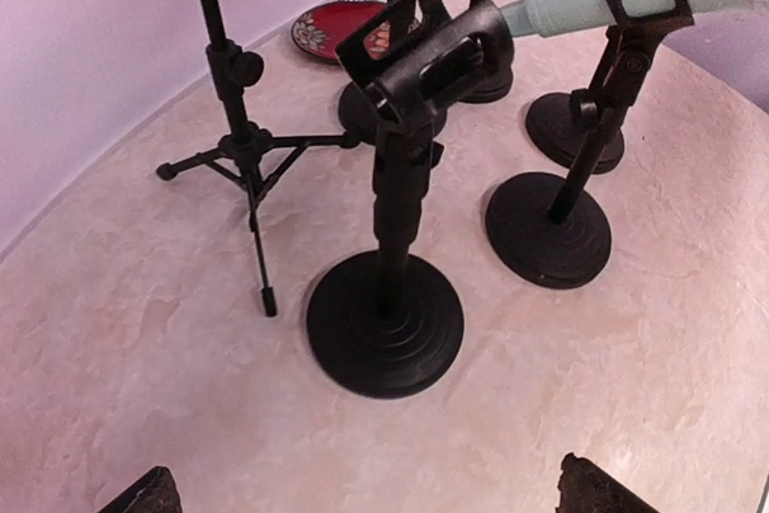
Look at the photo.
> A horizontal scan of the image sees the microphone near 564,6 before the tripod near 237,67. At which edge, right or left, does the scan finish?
left
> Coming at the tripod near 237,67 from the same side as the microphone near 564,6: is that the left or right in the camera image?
right
